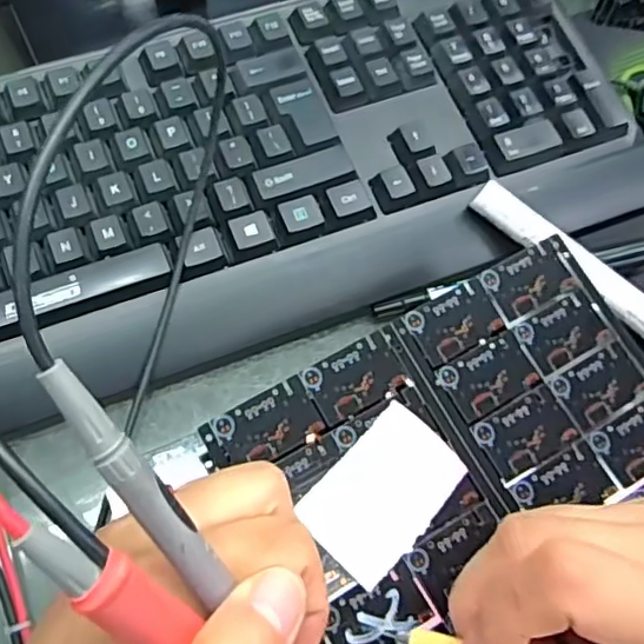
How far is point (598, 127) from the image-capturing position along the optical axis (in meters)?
0.357

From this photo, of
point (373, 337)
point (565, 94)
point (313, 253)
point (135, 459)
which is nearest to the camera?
point (135, 459)

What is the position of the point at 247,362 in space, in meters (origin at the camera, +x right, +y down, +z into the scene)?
(-0.034, 0.018, 0.310)

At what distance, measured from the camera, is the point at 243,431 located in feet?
0.788

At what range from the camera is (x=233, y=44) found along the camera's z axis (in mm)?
333

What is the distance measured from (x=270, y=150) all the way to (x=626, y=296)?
0.566ft

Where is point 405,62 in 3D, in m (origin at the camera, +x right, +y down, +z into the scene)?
(0.039, -0.127, 0.349)

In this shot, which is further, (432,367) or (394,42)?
(394,42)

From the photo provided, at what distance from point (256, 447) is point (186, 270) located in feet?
0.304

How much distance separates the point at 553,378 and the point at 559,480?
1.52 inches

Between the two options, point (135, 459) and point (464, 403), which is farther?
point (464, 403)

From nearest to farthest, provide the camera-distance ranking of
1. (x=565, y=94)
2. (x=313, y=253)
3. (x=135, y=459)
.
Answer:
(x=135, y=459) < (x=313, y=253) < (x=565, y=94)

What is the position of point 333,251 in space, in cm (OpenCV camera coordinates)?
(0.4, -3.2, 32.2)

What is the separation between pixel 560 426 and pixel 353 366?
82mm

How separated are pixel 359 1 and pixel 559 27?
10.9 cm

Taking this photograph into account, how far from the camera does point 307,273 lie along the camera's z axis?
0.317 meters

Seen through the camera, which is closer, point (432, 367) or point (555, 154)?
point (432, 367)

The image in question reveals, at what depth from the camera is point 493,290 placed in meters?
0.283

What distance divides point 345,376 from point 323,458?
0.103ft

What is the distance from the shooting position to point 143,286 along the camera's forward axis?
0.287 m

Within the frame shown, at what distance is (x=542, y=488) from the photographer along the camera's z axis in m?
0.264

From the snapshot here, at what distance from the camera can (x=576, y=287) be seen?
293mm

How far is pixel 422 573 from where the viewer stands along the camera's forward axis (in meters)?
0.243
